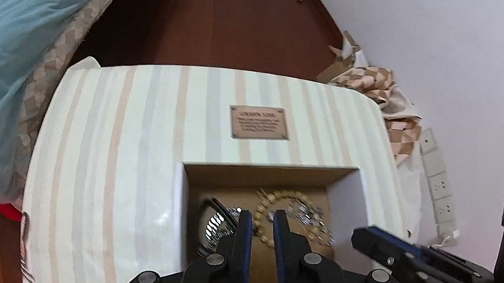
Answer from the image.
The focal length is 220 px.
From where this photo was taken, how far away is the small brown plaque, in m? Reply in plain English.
Approximately 0.284 m.
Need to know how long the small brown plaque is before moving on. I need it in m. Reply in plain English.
My estimate is 0.074 m.
